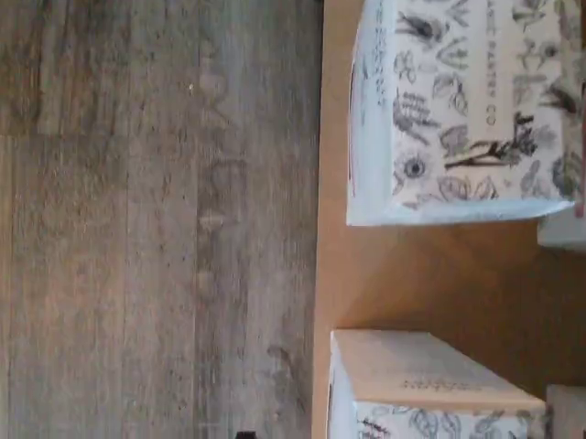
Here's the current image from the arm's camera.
### From the camera, how far is the spot at pixel x=286, y=104? (in inches) Roughly is fine. Format: JSON
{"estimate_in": 17}

### At what distance from the camera does the spot at pixel x=21, y=51 appear? (in inches) Roughly is fine. Format: JSON
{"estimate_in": 17}

### Report the depth value at the spot at pixel x=221, y=316. (in inches) Roughly is fine. Format: JSON
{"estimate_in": 17}

### how far the spot at pixel x=21, y=51 from the spot at pixel x=221, y=316
(in inches) Roughly is fine. Format: JSON
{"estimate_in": 10}

### Quick one: the spot at pixel x=67, y=397 or the spot at pixel x=378, y=137, which is farther out from the camera? Format: JSON
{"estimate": "spot at pixel x=67, y=397"}

### In three-dimensional space, how far apart are the spot at pixel x=286, y=104 and the spot at pixel x=67, y=397? (in inches) Roughly is fine. Format: JSON
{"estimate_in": 11}

### At what distance from the camera does the spot at pixel x=422, y=99 appear? (in inches) Roughly is fine. Format: JSON
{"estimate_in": 7}

